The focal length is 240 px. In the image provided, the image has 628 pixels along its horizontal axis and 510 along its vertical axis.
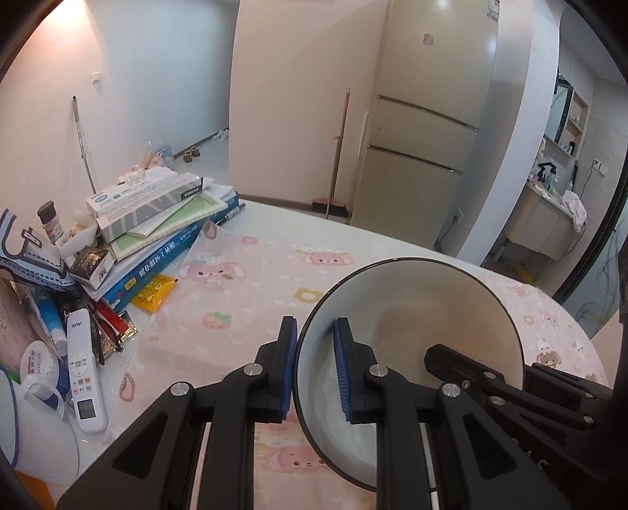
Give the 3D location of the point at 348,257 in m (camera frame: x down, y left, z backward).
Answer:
(-0.007, -0.054, -0.365)

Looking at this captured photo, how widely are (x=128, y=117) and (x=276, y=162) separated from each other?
1661 millimetres

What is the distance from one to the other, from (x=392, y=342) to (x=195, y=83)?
348.7 centimetres

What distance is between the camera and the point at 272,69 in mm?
1157

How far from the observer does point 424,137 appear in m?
0.911

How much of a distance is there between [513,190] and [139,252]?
5.410 feet

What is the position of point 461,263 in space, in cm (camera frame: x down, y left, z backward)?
(0.2, -28.4, -39.8)

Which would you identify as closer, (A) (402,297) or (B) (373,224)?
(A) (402,297)

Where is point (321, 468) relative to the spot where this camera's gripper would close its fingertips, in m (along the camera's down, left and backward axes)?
(0.142, -0.008, -0.020)

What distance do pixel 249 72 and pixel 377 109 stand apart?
37.50 inches

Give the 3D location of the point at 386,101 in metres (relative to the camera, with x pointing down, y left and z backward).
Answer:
(-0.697, -0.322, -0.846)

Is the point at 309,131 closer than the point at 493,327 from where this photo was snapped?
No

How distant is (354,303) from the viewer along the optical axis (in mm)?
129

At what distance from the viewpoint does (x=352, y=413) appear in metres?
0.064

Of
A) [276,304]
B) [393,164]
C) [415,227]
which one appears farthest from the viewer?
[415,227]

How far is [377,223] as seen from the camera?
49.67 inches

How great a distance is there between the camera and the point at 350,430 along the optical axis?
10.0 cm

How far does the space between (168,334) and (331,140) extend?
1505 millimetres

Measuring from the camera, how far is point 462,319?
0.403ft

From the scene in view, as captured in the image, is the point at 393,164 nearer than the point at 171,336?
No

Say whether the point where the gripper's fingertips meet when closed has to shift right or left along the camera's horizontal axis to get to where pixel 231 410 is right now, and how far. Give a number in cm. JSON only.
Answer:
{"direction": "left", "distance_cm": 2.3}

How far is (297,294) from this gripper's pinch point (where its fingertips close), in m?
0.169

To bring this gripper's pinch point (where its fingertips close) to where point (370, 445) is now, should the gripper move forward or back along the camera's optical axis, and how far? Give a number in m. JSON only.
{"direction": "back", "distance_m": 0.035}

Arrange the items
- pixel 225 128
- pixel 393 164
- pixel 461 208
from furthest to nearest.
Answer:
pixel 225 128 → pixel 461 208 → pixel 393 164

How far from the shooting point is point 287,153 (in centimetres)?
153.3

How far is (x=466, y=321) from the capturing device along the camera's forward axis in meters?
0.120
